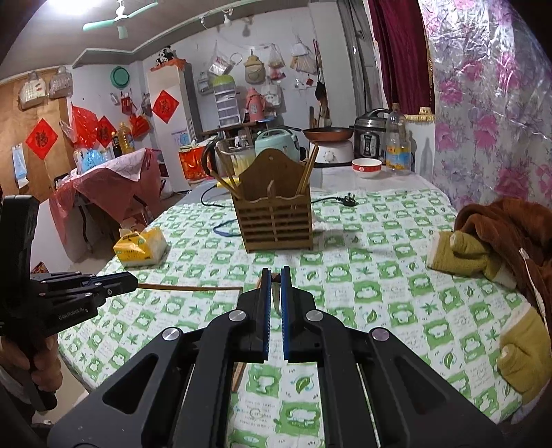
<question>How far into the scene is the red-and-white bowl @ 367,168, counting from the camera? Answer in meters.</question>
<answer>0.71</answer>
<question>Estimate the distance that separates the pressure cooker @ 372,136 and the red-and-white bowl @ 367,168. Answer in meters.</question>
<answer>0.25</answer>
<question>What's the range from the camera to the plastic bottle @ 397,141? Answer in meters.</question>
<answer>0.70</answer>
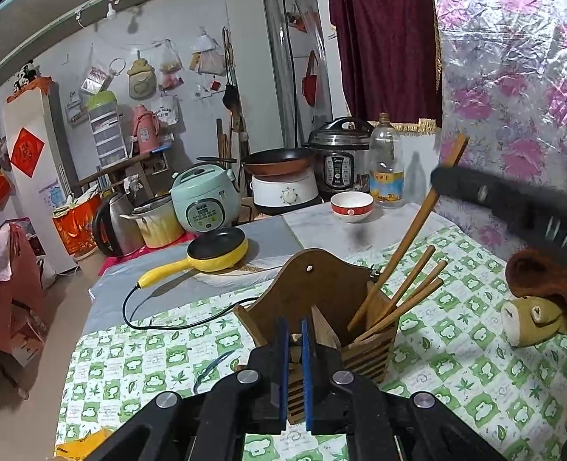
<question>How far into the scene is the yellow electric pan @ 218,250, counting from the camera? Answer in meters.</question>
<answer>0.59</answer>
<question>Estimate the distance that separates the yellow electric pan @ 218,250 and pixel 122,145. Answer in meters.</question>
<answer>1.65</answer>
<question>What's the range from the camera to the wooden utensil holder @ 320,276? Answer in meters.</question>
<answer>0.26</answer>
